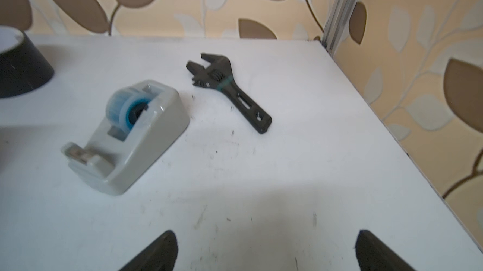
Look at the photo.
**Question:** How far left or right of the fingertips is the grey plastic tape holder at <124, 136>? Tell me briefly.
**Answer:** About 14.2cm left, I think.

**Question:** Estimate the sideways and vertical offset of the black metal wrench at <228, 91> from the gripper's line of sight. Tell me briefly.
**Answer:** Move the gripper 5.6cm left and 2.0cm up.

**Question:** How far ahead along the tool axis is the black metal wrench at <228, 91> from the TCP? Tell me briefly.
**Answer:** About 22.1cm, forward only.

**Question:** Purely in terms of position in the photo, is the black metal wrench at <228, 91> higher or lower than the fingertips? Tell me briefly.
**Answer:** The black metal wrench at <228, 91> is higher in the photo.

